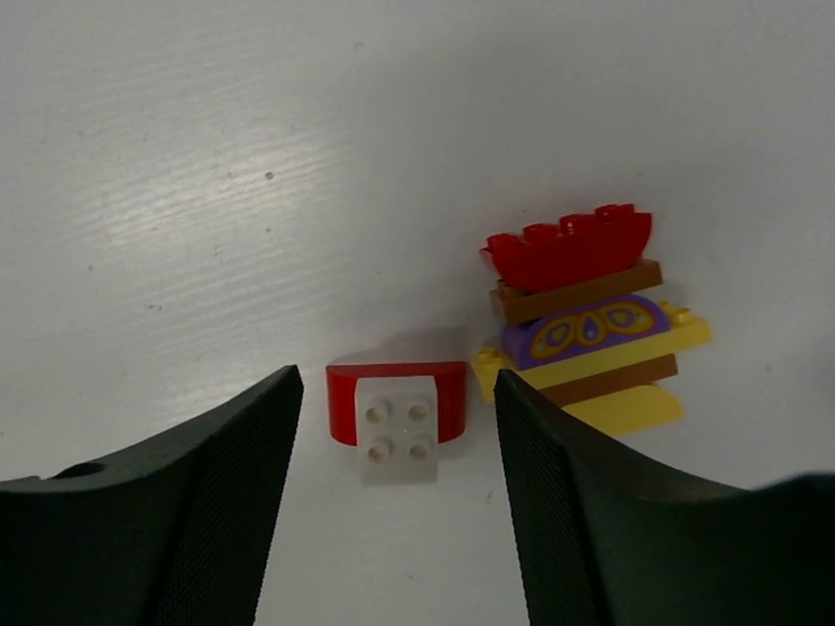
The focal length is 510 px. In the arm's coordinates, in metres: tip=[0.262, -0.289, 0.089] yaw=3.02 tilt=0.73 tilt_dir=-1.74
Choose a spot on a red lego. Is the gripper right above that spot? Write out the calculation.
Red lego: pixel (590, 247)
Where the gripper would land: (396, 328)
Gap right in the picture ≈ 0.074 m
Gap up in the picture ≈ 0.037 m
Picture right, in the arm's axes = (cos(yaw), sin(yaw)) = (cos(3.02), sin(3.02)) = (-0.993, 0.121)
Picture up, in the arm's axes = (-sin(yaw), cos(yaw)) = (-0.121, -0.993)
Move = gap right * picture right + gap up * picture up = 0.074 * (-0.993, 0.121) + 0.037 * (-0.121, -0.993) = (-0.078, -0.028) m
Target = tip + move = (0.262, -0.289) + (-0.078, -0.028) = (0.184, -0.317) m
Length of the move = sqrt((-0.078)^2 + (-0.028)^2) = 0.083 m
Lined up (within 0.02 m)? 0.083 >= 0.02, so no
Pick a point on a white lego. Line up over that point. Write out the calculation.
White lego: pixel (395, 407)
Where the gripper would land: (396, 328)
Gap right in the picture ≈ 0.000 m
Gap up in the picture ≈ -0.026 m
Picture right, in the arm's axes = (cos(yaw), sin(yaw)) = (cos(3.02), sin(3.02)) = (-0.993, 0.121)
Picture up, in the arm's axes = (-sin(yaw), cos(yaw)) = (-0.121, -0.993)
Move = gap right * picture right + gap up * picture up = 0.000 * (-0.993, 0.121) + (-0.026) * (-0.121, -0.993) = (0.003, 0.026) m
Target = tip + move = (0.262, -0.289) + (0.003, 0.026) = (0.265, -0.263) m
Length of the move = sqrt(0.003^2 + 0.026^2) = 0.026 m
Lined up before moving (within 0.02 m)? 0.026 >= 0.02, so no
